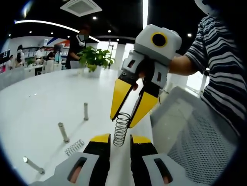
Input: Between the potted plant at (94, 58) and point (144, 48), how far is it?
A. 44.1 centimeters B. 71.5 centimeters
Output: B. 71.5 centimeters
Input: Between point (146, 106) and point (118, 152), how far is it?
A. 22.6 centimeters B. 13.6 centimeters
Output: B. 13.6 centimeters
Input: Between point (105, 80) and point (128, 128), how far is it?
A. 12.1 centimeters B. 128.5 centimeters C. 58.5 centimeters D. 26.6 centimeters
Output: C. 58.5 centimeters
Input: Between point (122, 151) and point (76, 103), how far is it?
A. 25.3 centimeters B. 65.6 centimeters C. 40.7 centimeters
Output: A. 25.3 centimeters
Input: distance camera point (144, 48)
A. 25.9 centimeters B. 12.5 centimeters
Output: B. 12.5 centimeters
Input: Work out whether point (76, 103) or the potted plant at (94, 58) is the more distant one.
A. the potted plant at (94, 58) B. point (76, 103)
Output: A. the potted plant at (94, 58)
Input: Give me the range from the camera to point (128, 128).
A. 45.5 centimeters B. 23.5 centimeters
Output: B. 23.5 centimeters
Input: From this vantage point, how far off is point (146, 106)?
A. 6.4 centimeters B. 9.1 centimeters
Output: B. 9.1 centimeters
